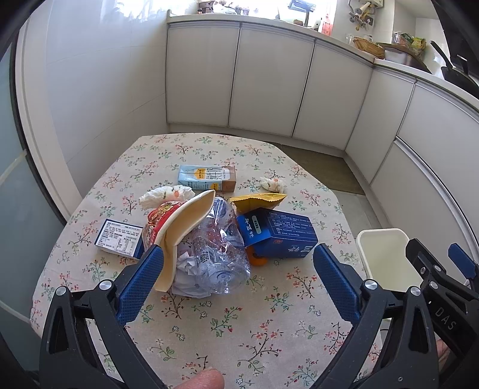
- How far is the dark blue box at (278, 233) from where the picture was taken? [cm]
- Estimated at 24.6cm.
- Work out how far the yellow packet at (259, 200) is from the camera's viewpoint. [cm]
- Roughly 24.3cm.
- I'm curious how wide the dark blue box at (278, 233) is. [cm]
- About 7.3cm across.
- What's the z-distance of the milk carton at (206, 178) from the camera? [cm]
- That's 37.2cm.
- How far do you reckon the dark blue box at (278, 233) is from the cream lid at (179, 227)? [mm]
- Around 130mm.
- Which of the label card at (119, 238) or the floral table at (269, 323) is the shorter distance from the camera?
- The floral table is the nearer one.
